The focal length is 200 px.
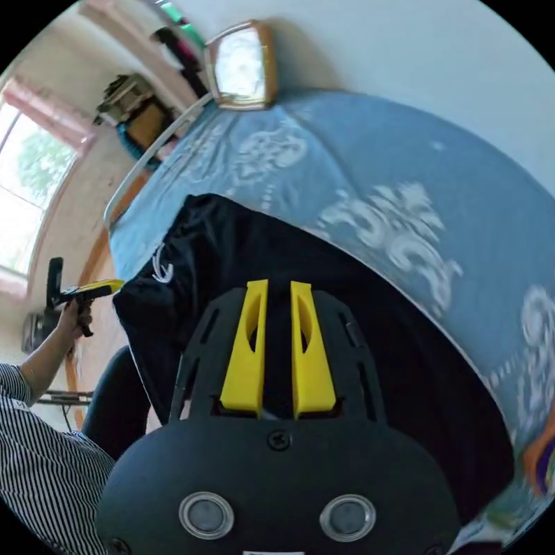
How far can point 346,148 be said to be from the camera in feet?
1.282

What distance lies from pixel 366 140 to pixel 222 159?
0.453 meters

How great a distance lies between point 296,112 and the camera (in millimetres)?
522

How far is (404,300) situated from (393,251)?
0.276 feet

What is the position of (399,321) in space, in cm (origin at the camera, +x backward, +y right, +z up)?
(-24.7, 17.6, -6.1)

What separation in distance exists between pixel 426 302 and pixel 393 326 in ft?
0.230

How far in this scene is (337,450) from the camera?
39mm

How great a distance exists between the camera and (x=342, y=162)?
383mm

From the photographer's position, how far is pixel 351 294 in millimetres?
282

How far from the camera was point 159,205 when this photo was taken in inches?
26.51

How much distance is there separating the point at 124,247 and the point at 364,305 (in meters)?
0.916

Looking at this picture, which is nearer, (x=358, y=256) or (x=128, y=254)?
(x=358, y=256)

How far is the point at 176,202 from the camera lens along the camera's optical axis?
61.6 cm

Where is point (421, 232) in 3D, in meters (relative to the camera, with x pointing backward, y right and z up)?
(-0.277, 0.243, 0.080)

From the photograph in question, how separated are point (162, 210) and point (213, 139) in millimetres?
353

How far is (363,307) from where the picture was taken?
270mm

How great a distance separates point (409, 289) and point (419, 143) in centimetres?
34.8

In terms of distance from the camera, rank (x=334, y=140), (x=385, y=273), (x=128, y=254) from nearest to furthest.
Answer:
(x=385, y=273)
(x=334, y=140)
(x=128, y=254)

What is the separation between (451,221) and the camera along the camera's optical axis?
257 millimetres

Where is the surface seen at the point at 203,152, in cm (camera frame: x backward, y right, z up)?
(-67.0, -29.3, 50.2)

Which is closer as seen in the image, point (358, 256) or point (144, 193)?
point (358, 256)

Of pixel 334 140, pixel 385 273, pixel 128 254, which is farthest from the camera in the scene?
pixel 128 254

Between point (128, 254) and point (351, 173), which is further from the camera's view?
point (128, 254)
